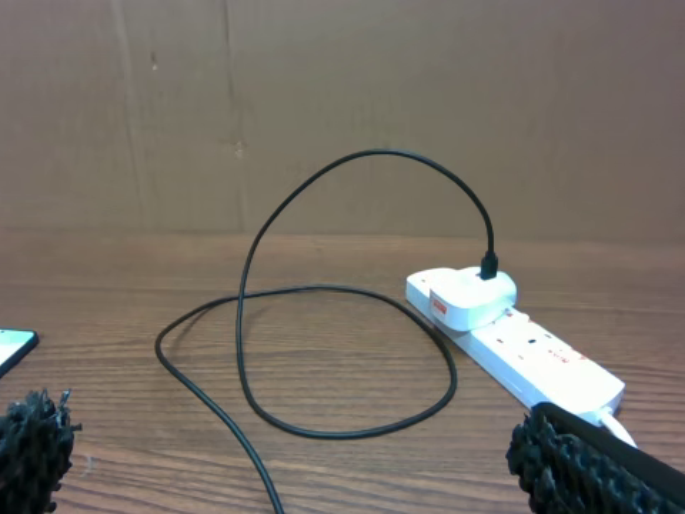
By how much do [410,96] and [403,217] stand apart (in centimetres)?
15.4

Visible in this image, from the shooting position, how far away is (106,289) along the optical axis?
0.502 m

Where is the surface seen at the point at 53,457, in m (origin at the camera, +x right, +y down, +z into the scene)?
(-0.056, 0.039, 0.084)

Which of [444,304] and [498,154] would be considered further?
[498,154]

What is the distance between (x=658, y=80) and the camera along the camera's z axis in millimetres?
541

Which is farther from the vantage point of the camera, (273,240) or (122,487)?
(273,240)

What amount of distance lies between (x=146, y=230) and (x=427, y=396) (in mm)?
477

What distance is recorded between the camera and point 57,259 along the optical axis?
0.569 metres

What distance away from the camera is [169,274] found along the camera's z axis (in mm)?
534

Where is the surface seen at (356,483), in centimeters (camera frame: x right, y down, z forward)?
(0.8, 14.1, 29.0)

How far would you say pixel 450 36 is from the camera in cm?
53.3

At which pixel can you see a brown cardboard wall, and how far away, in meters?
(307, 100), 0.569 meters

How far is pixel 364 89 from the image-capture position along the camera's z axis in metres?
0.561

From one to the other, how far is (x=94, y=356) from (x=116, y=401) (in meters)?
0.070

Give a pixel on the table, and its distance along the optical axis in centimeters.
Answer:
(278,314), 46.1 centimeters

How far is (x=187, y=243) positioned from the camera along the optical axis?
2.015 feet

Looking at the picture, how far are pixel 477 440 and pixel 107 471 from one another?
0.248m

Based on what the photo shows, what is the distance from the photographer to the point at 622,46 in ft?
1.735
